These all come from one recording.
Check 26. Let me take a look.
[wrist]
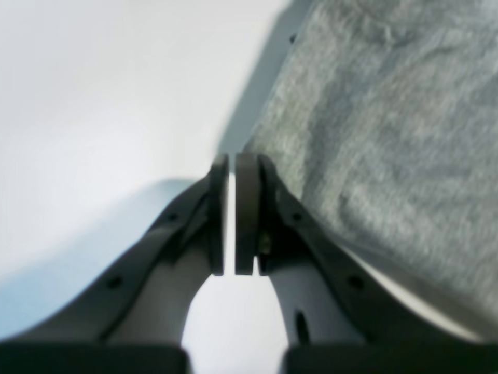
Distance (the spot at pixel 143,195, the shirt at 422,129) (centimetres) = 14.2
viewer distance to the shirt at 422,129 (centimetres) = 14.6
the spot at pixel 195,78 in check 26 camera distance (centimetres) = 13.9
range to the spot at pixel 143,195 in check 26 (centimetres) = 13.1
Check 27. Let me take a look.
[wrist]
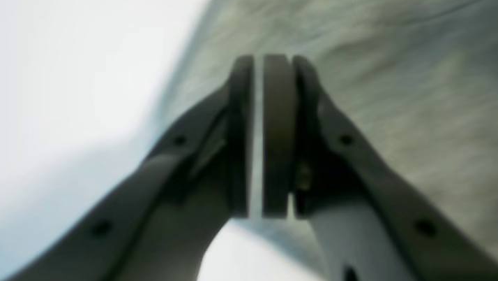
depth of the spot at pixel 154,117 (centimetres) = 18.2
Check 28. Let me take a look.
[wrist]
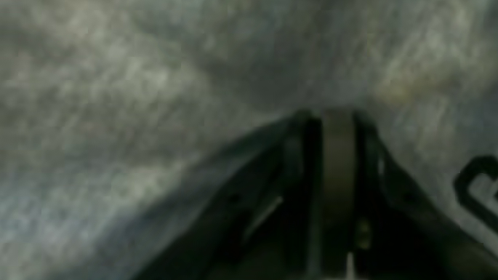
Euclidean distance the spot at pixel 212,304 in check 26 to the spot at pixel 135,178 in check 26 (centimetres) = 6.9
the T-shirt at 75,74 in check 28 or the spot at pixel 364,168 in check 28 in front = spot at pixel 364,168 in check 28
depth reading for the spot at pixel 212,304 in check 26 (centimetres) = 13.2
